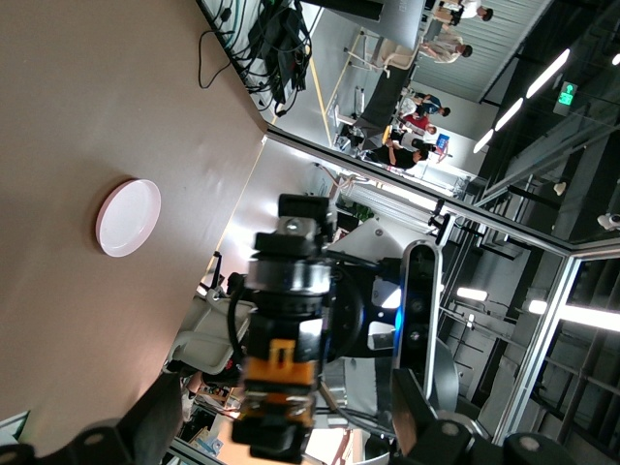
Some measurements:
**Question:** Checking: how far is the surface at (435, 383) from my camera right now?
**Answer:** That's 25.7 cm.

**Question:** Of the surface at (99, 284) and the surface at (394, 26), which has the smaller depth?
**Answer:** Looks like the surface at (99, 284).

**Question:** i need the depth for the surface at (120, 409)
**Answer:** That's 116.6 cm.

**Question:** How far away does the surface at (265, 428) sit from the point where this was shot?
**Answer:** The depth is 21.8 cm.

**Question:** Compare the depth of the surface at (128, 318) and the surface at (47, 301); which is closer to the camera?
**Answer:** The surface at (47, 301) is closest.

